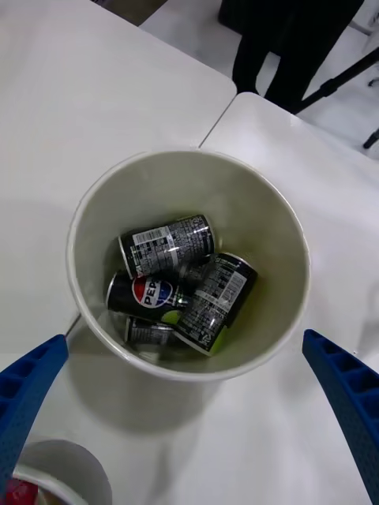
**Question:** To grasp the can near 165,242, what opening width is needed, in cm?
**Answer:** 5.1

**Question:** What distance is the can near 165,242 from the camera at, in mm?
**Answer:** 347

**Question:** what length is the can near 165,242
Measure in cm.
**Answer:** 10.6

